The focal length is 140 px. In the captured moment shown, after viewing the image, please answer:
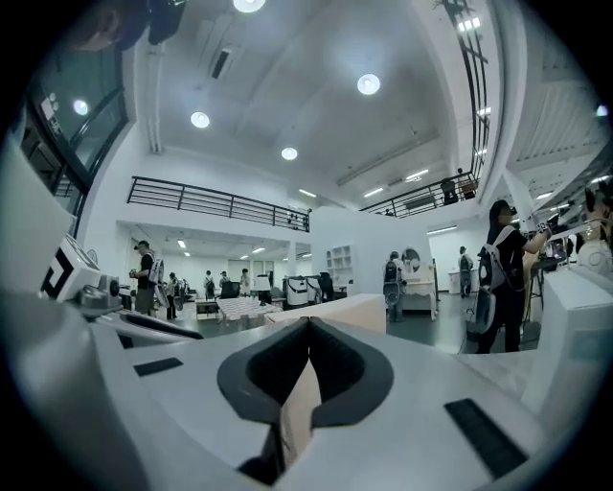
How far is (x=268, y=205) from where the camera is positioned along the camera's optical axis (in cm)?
486.2

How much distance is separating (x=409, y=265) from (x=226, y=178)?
5877mm

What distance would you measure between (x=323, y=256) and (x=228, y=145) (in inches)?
204.07

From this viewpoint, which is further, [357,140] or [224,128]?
[357,140]

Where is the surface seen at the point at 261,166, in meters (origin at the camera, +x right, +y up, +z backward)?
(-1.836, 3.072, -4.911)

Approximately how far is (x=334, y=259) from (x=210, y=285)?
452.2 cm

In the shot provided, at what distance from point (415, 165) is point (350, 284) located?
6739 millimetres

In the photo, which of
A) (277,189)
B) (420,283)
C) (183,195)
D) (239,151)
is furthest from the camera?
(277,189)

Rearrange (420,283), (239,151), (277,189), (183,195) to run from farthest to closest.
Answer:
(277,189), (239,151), (183,195), (420,283)

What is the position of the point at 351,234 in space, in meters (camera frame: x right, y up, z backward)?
(1.252, 0.385, -4.231)

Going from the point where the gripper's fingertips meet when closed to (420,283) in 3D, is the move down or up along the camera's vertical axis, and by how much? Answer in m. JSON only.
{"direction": "down", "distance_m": 0.690}

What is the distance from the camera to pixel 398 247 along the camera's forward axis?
10.557ft

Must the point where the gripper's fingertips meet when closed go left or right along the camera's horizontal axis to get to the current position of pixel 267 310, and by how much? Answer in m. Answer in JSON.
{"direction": "left", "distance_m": 0.445}

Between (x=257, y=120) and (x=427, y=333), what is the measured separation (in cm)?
681.0

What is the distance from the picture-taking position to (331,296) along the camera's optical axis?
3337 mm

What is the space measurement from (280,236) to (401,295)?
3942 mm

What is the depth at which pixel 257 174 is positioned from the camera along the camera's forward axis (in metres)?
4.887

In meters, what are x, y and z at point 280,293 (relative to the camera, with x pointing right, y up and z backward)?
(-0.871, -1.391, -4.146)

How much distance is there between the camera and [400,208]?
4.831 m

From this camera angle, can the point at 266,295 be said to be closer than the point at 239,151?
Yes

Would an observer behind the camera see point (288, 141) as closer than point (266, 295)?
No

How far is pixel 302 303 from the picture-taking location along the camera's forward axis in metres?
4.022

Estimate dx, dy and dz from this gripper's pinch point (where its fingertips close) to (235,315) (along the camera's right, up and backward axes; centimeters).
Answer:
(-68.5, -57.9, -108.2)

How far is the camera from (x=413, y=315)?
8.857ft

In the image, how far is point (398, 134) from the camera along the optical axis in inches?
166.64

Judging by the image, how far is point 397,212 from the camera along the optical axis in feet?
16.105

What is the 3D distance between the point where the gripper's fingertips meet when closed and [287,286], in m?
4.212
